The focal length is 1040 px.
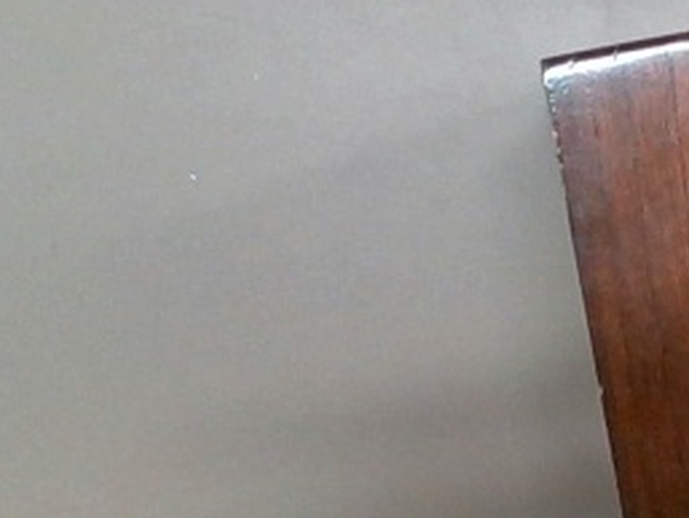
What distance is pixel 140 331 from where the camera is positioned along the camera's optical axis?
23.54 inches

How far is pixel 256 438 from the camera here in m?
0.591

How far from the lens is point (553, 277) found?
0.546 meters

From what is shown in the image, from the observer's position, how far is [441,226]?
0.555 m

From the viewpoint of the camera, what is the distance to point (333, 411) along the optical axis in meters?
0.580

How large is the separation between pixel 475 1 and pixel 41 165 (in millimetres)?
249

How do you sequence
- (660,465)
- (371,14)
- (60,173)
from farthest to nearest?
(60,173) > (371,14) > (660,465)

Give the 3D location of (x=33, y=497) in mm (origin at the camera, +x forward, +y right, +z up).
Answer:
(624, -168, -133)

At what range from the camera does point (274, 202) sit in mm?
573

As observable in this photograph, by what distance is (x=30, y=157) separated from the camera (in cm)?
59.9

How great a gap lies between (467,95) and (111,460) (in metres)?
0.282

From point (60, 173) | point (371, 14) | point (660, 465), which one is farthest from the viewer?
point (60, 173)

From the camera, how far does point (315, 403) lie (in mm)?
582

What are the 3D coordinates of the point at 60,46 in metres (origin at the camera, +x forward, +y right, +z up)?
(0.587, -0.146, 0.112)

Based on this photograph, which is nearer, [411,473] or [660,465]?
[660,465]

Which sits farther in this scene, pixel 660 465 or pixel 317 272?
pixel 317 272

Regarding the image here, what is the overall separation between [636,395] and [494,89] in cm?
24.2

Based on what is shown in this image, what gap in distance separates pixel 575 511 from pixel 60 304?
30.2cm

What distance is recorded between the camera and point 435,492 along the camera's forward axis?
57.3 centimetres

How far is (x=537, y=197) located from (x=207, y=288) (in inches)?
7.27

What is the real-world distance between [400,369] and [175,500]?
147 mm

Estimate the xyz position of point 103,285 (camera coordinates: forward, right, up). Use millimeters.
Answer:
(599, -127, -14)
